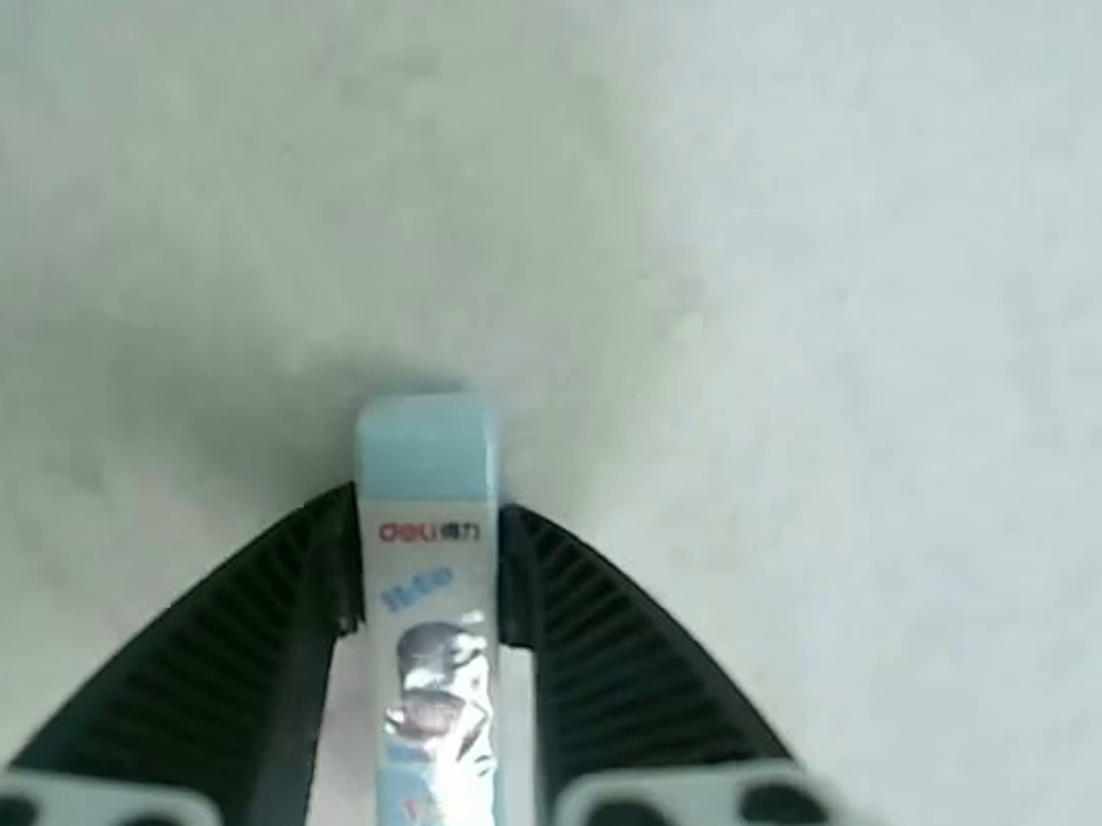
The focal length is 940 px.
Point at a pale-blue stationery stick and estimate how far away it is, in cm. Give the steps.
Position in the image: (429, 604)
Endpoints: (368, 633), (495, 632)
Size in pixels = √((495 - 368)² + (633 - 632)²) = 127 px
Physical size ≈ 1.7 cm
Distance = focal length · physical size / size in pixels = 940 · 1.7 / 127 = 12.6 cm
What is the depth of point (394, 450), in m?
0.120
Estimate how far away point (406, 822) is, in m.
0.129
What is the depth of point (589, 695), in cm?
9.1
